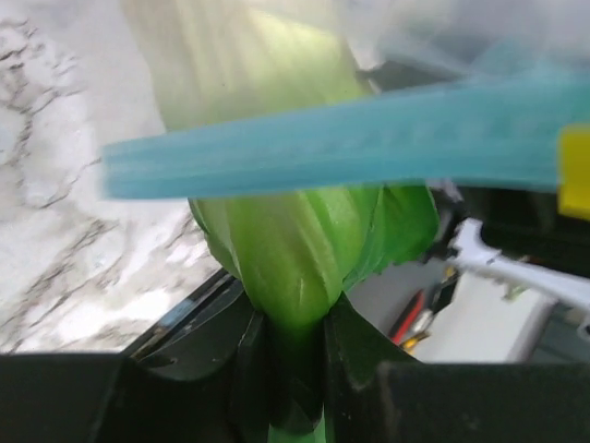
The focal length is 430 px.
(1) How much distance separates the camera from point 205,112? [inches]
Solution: 3.9
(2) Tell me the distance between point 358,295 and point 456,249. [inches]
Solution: 9.5
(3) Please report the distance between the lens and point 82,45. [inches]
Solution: 10.6
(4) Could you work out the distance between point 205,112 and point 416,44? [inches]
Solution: 2.0
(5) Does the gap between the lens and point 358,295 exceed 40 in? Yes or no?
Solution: No
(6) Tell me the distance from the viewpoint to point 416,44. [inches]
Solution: 3.8
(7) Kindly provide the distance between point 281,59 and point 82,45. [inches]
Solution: 9.2
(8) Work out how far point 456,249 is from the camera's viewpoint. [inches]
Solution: 18.5
